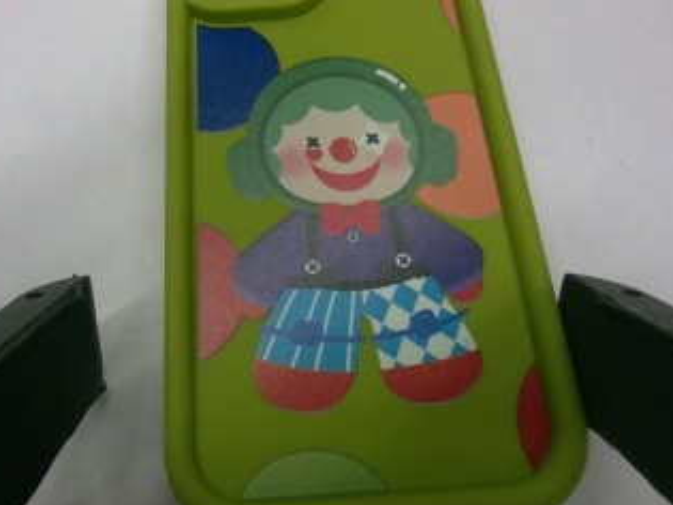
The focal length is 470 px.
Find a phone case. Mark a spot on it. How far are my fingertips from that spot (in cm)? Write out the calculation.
Where the fingertips would meet: at (325, 287), depth ≈ 11.4 cm
Phone case: at (372, 394), depth ≈ 8.8 cm
Forward = object depth − fingertip depth = 8.8 − 11.4 = -2.6 cm
Right of the fingertips ≈ 0.7 cm
Down from the fingertips ≈ 1.9 cm
Straight-line distance = √(forward² + right² + down²) = √((-2.6)² + 0.7² + 1.9²) = 3.3 cm
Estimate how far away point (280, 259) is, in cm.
9.7
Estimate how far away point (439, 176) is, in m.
0.101
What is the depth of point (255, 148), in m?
0.105
